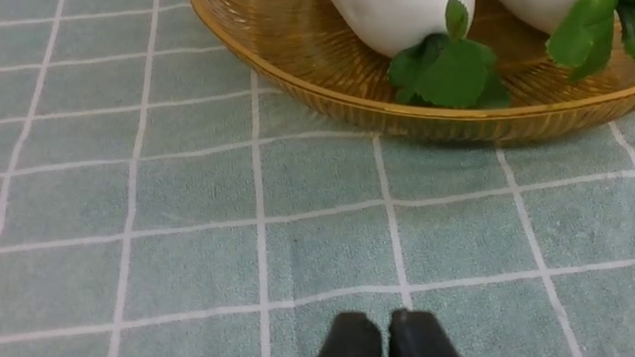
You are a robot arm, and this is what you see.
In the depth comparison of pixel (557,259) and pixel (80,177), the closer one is pixel (557,259).
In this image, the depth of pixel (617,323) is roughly 0.261 m.
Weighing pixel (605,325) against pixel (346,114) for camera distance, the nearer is pixel (605,325).
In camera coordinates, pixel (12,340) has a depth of 0.278 m.
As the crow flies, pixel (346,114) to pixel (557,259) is 0.091 m.
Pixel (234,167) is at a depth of 0.329 m.
